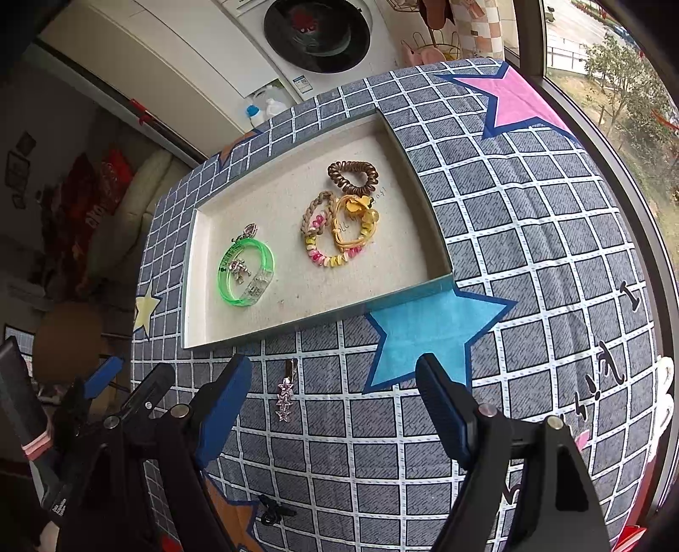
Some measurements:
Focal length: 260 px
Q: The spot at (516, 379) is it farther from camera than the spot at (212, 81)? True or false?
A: false
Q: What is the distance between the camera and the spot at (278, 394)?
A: around 0.226 m
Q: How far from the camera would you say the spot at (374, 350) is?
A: around 0.208 m
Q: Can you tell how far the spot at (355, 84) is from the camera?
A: around 0.311 m
